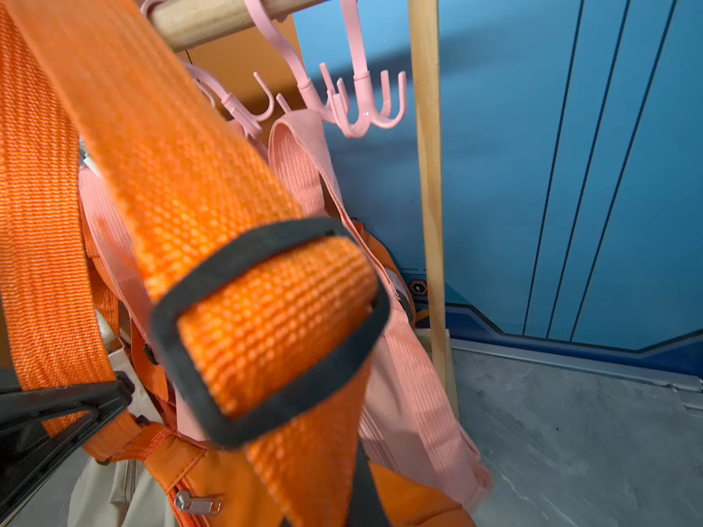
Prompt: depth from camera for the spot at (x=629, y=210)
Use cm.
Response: 40.8 cm

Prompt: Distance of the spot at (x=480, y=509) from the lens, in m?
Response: 0.417 m

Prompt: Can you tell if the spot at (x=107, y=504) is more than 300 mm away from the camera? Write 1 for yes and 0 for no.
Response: 1

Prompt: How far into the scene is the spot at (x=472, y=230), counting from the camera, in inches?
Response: 19.4 in

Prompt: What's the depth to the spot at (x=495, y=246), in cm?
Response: 49.8 cm

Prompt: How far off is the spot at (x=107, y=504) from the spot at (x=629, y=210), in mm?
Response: 839 mm

